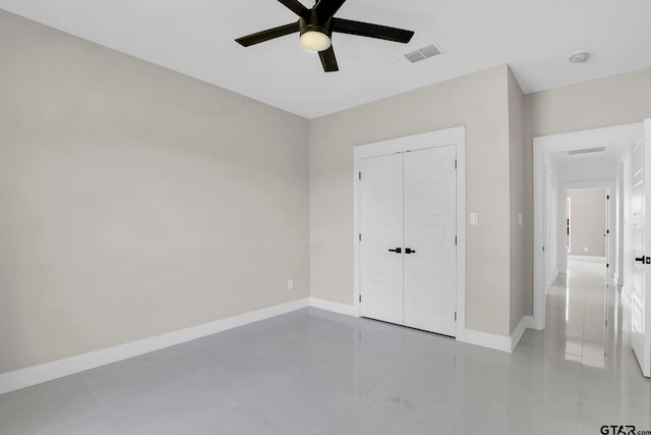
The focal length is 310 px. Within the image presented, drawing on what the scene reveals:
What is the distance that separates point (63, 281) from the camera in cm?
263

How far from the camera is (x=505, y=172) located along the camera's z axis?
3.17 meters

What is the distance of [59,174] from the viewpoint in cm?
262

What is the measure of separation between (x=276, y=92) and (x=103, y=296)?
2863 millimetres

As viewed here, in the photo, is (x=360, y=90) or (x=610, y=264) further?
(x=610, y=264)

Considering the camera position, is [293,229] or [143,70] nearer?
[143,70]

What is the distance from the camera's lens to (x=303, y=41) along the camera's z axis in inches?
77.5

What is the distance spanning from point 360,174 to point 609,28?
8.90 feet

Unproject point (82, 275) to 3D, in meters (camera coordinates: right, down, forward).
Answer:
(-2.11, 0.50, 2.72)

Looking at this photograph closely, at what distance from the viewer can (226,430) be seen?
1.95 m

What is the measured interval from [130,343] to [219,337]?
86cm

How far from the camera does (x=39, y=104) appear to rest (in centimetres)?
253

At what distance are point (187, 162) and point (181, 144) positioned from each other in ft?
0.65

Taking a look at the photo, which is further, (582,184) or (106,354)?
(582,184)

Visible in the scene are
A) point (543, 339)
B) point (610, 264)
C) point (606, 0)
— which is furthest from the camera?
point (610, 264)

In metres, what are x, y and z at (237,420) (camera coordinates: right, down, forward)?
(-0.58, 1.32, 2.05)

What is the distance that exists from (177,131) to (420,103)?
2784mm

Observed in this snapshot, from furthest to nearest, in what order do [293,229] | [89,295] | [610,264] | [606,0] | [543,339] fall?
[610,264] → [293,229] → [543,339] → [89,295] → [606,0]

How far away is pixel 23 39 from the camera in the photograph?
2457 millimetres

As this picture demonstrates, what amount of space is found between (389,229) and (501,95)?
1901 mm

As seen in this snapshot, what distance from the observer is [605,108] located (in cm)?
336

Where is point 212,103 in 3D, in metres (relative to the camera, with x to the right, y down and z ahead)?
(-1.32, -1.32, 3.64)

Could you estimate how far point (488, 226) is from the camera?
327cm
